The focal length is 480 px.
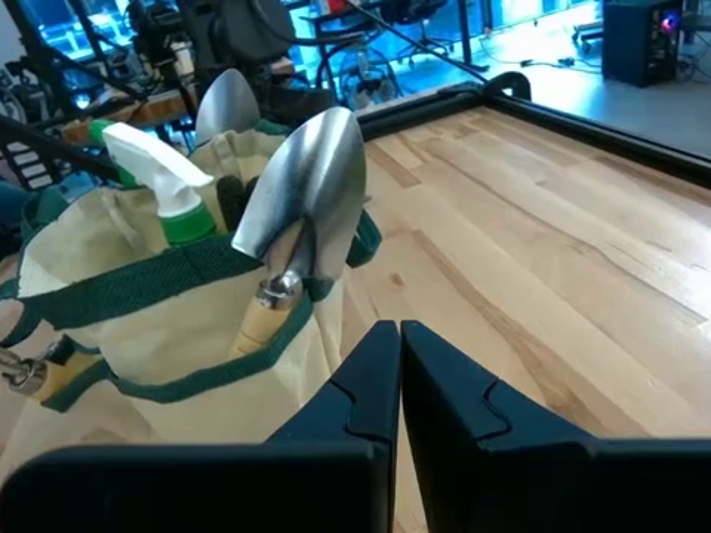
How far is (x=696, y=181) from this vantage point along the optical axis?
0.413m

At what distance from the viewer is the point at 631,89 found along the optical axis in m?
3.122

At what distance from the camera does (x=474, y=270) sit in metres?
0.386

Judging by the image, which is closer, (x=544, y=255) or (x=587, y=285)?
(x=587, y=285)

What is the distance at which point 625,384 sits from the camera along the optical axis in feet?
0.866

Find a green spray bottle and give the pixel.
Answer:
[163,187]

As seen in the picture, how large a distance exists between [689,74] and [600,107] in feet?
2.273

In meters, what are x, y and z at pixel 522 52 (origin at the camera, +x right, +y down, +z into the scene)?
(1.406, -1.801, 4.005)

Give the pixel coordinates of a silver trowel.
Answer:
(311, 176)

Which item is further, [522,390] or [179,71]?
[179,71]

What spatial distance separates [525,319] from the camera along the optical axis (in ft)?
1.072

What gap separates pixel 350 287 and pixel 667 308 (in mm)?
228

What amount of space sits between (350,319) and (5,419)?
27.1 centimetres

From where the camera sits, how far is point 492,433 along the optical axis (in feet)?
0.198

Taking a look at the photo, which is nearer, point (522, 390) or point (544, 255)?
point (522, 390)

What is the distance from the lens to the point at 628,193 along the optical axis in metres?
0.431

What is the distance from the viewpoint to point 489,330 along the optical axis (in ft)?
1.066

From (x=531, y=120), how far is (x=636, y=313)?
0.401 meters

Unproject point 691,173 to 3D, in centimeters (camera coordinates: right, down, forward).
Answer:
(30.0, -8.3, 42.1)
